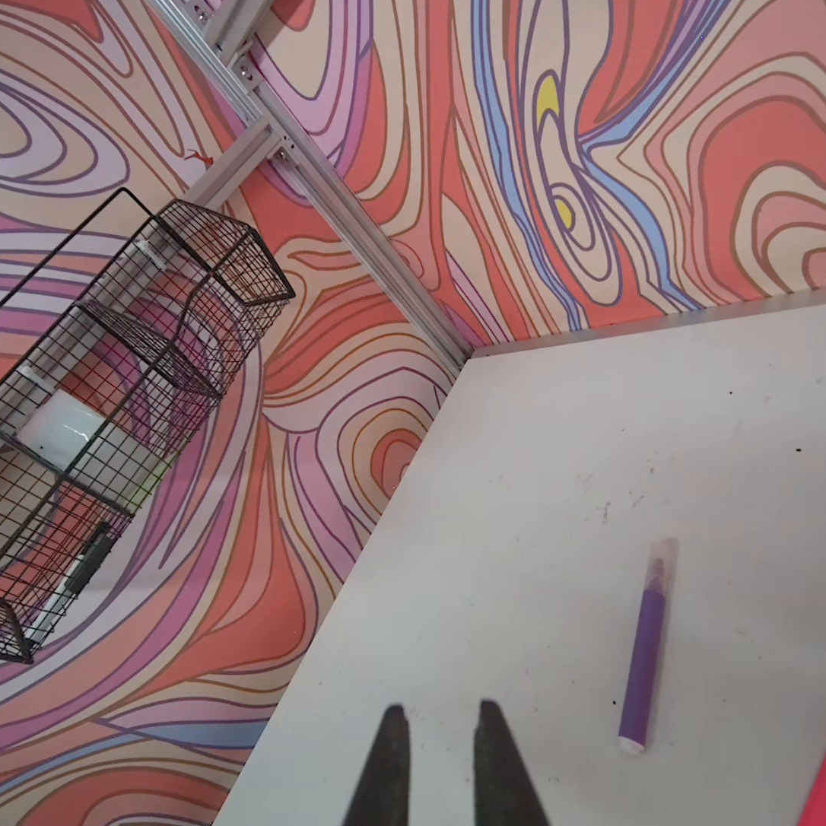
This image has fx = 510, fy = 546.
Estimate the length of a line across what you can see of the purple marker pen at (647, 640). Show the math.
True span ≈ 13.9 cm
Edge pixels: (629, 752), (664, 539)
Span in pixels = √((664 - 629)² + (752 - 539)²) = 216 px
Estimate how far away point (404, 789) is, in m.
0.073
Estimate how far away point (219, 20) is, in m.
0.522
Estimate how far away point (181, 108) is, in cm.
56.4
